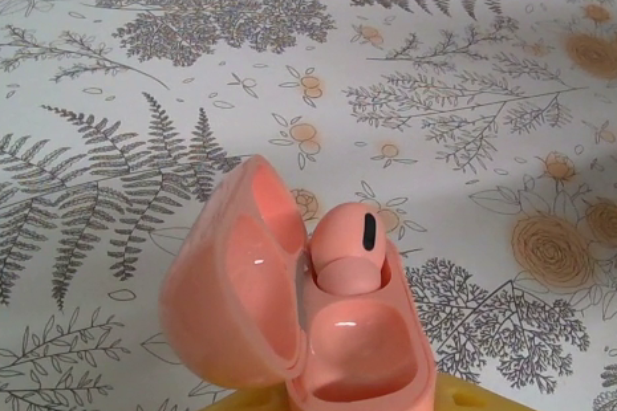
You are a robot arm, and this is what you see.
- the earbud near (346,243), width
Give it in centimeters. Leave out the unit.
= 1.4
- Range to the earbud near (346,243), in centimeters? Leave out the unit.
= 9.4
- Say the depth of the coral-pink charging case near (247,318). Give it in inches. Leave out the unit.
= 2.4
